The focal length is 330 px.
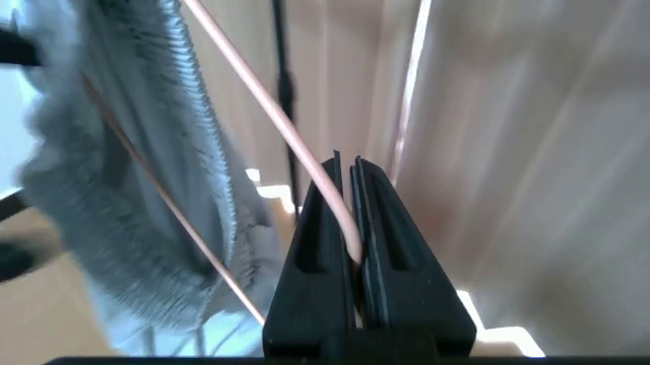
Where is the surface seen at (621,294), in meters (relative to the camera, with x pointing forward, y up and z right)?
(0.641, -0.218, 0.587)

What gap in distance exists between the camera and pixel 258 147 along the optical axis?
3.333ft

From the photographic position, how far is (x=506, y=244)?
0.734m

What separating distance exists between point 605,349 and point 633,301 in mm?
201

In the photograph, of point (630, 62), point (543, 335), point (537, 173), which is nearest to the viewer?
point (630, 62)

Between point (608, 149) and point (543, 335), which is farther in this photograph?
point (543, 335)

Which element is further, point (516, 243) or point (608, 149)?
point (516, 243)

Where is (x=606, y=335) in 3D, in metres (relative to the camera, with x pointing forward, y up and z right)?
(0.723, -0.336, 0.630)

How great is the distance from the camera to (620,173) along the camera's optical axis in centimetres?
50.5

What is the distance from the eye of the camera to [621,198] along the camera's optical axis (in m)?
0.528

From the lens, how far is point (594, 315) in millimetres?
713

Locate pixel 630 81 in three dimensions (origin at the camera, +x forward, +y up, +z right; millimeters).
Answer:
(424, 133, 400)

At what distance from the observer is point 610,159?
499 mm

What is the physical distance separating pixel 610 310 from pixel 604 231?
0.229m

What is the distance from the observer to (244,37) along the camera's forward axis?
2.333 ft

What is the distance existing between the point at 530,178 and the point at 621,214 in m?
0.144

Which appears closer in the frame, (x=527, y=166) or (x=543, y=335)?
(x=527, y=166)

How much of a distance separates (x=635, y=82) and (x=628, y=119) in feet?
0.180

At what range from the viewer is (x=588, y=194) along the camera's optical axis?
1.808 ft

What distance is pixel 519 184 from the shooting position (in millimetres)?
620

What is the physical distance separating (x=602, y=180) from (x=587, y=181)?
0.064ft

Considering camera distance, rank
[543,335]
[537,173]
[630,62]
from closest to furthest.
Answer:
1. [630,62]
2. [537,173]
3. [543,335]

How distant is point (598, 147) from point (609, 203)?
0.116m
